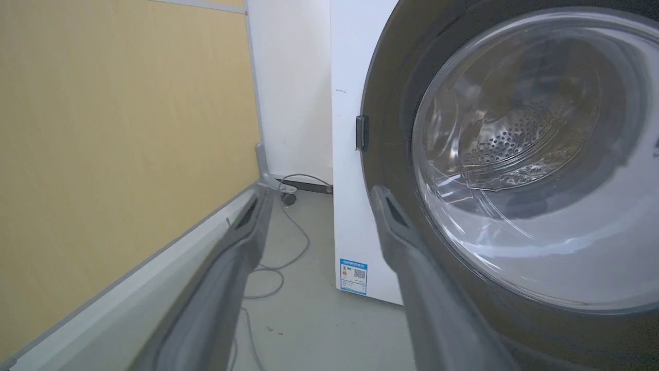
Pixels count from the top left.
<question>How wide do my fingers need to spread to hold the blue sticker? Tell me briefly.</question>
<answer>6.7cm wide.</answer>
<question>Estimate how far from the lens the blue sticker is. Answer in a sentence.</question>
<answer>It's 62.6cm away.</answer>
